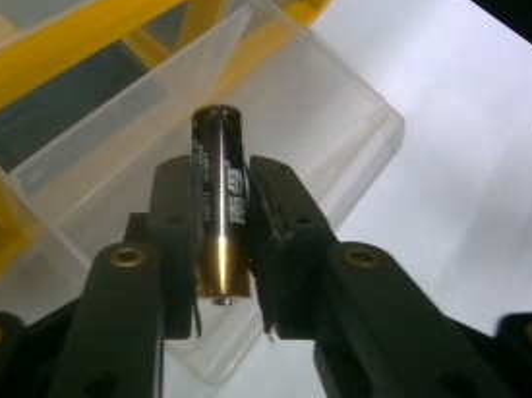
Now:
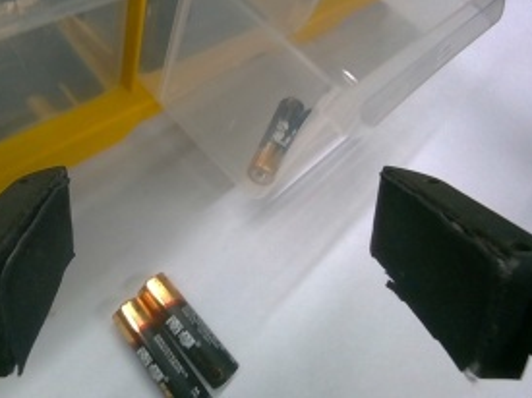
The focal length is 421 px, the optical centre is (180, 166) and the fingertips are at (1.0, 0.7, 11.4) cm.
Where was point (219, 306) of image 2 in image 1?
out of view
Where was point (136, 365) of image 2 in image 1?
out of view
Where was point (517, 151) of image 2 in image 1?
[441, 202]
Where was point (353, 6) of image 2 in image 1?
[272, 47]
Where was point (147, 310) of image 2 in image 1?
out of view
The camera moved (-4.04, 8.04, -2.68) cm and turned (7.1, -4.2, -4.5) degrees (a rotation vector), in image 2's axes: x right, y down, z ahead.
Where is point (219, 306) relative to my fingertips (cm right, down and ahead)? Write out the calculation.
Match in image 1: out of view, so can't triangulate
Depth by eye ≈ 18.8 cm
Right of the camera = (x - centre x) * depth / focal length = (219 - 180) * 18.8 / 421 = 1.7 cm
Down from the camera = (y - centre y) * depth / focal length = (306 - 166) * 18.8 / 421 = 6.3 cm
From the fingertips = (right, down, depth) - fingertips = (1.7, 6.3, 18.8) - (1.0, 0.7, 11.4) = (0.7, 5.6, 7.4) cm
Between the fingers? no
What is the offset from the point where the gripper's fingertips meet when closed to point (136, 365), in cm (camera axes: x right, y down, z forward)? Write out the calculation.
Match in image 1: out of view, so can't triangulate
Depth by eye ≈ 17.0 cm
Right of the camera = (x - centre x) * depth / focal length = (136 - 180) * 17.0 / 421 = -1.8 cm
Down from the camera = (y - centre y) * depth / focal length = (365 - 166) * 17.0 / 421 = 8.0 cm
From the fingertips = (right, down, depth) - fingertips = (-1.8, 8.0, 17.0) - (1.0, 0.7, 11.4) = (-2.8, 7.3, 5.6) cm
Between the fingers? no
